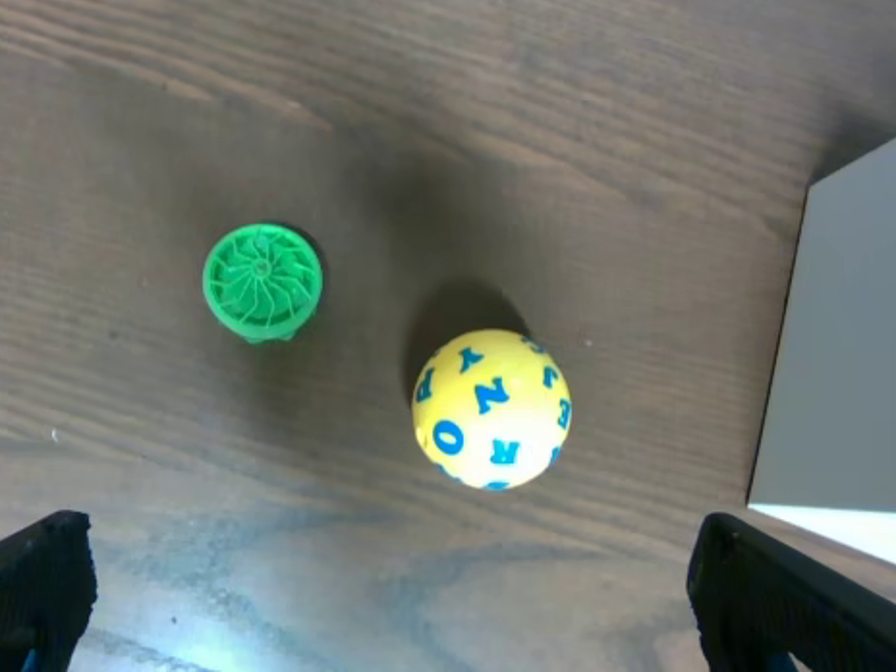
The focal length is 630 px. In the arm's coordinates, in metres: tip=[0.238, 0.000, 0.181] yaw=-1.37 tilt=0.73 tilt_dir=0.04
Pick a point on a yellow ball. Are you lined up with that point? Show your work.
Yellow ball: at (491, 400)
Going straight down, the gripper lands at: (320, 510)
Offset right in the image ≈ 0.060 m
Offset up in the image ≈ 0.042 m
Image right, in the arm's axes = (cos(yaw), sin(yaw)) = (cos(-1.37), sin(-1.37)) = (0.199, -0.980)
Image up, in the arm's axes = (-sin(yaw), cos(yaw)) = (0.980, 0.199)
Move = offset right * image right + offset up * image up = 0.060 * (0.199, -0.980) + 0.042 * (0.980, 0.199) = (0.053, -0.050) m
New position = tip + move = (0.238, 0.000) + (0.053, -0.050) = (0.291, -0.050) m
Distance to move = sqrt(0.053^2 + (-0.050)^2) = 0.073 m
Lined up (within 0.02 m)? 0.073 >= 0.02, so no
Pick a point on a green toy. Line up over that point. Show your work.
Green toy: at (265, 267)
Going straight down, the gripper lands at: (320, 510)
Offset right in the image ≈ -0.029 m
Offset up in the image ≈ 0.103 m
Image right, in the arm's axes = (cos(yaw), sin(yaw)) = (cos(-1.37), sin(-1.37)) = (0.199, -0.980)
Image up, in the arm's axes = (-sin(yaw), cos(yaw)) = (0.980, 0.199)
Move = offset right * image right + offset up * image up = -0.029 * (0.199, -0.980) + 0.103 * (0.980, 0.199) = (0.095, 0.049) m
New position = tip + move = (0.238, 0.000) + (0.095, 0.049) = (0.333, 0.049) m
Distance to move = sqrt(0.095^2 + 0.049^2) = 0.107 m
Lined up already (within 0.02 m)? 0.107 >= 0.02, so no
